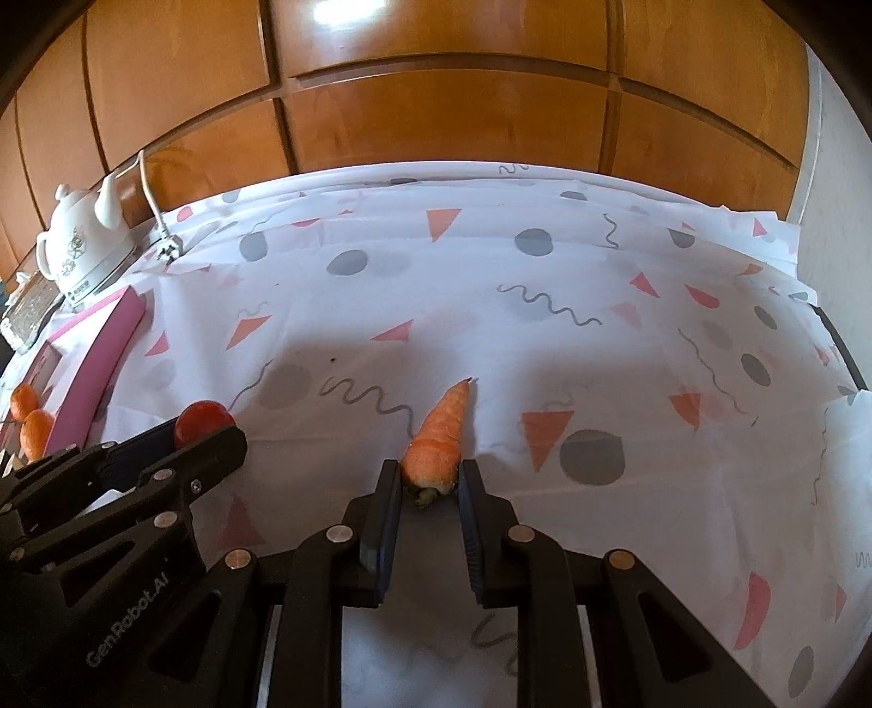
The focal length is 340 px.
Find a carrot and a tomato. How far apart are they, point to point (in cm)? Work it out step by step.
Carrot: pixel (431, 461), depth ≈ 11.3 cm
Tomato: pixel (201, 419), depth ≈ 11.6 cm
Offset across the image ≈ 9.6 cm
Depth offset = 11.6 - 11.3 = 0.3 cm
Distance = sqrt(offset across the image^2 + depth offset^2) = sqrt(9.6^2 + 0.3^2) = 9.6 cm
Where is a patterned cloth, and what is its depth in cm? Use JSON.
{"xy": [664, 402], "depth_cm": 14.0}
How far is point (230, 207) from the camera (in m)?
0.33
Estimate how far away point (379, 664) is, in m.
0.08
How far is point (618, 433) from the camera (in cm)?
13.1
